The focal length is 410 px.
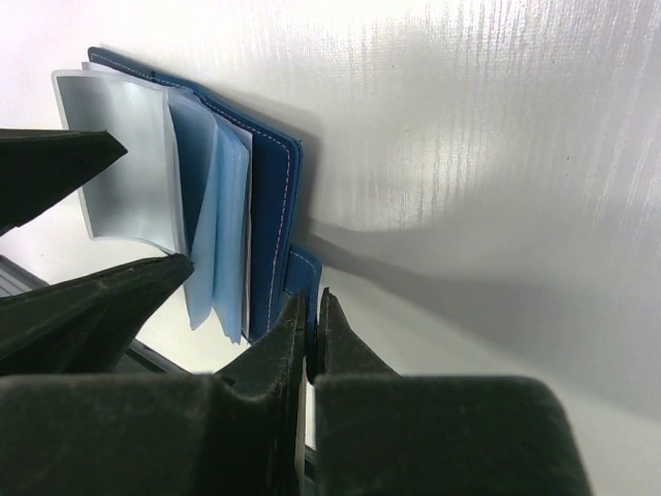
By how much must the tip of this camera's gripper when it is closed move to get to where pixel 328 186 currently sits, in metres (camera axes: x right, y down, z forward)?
(0.004, -0.044, 0.005)

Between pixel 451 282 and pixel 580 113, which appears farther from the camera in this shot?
pixel 451 282

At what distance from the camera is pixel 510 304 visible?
12.9 centimetres

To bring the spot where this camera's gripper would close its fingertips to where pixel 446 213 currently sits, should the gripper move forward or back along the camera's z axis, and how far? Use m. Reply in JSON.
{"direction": "back", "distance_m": 0.019}

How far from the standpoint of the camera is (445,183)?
0.414 feet

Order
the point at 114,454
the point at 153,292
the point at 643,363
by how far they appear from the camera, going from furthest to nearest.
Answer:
1. the point at 153,292
2. the point at 643,363
3. the point at 114,454

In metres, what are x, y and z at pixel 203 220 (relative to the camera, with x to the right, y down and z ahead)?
(-0.052, -0.012, 0.164)

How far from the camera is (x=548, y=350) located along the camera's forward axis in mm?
127

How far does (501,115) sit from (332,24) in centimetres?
6.1

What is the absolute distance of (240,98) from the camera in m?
0.164

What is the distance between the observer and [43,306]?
0.122 m

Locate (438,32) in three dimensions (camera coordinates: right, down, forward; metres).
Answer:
(0.029, -0.060, 0.110)

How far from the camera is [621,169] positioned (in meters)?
0.098

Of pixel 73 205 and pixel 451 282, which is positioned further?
pixel 73 205

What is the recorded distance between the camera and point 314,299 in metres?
0.142

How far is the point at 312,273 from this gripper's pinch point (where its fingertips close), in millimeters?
11

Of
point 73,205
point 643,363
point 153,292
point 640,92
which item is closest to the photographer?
point 640,92

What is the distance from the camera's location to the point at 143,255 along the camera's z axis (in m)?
0.274

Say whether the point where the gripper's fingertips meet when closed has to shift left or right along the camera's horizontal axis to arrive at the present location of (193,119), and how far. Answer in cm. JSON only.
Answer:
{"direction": "left", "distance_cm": 5.0}

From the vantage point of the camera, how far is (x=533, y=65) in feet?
0.329

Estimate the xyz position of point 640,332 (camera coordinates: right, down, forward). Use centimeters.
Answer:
(8.4, 2.2, 10.9)

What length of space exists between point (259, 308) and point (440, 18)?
12.4 cm

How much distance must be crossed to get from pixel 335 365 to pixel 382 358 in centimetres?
9.4

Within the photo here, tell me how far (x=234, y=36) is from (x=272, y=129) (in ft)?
0.143

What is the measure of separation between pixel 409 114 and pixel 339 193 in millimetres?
41

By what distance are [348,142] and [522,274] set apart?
0.234 ft
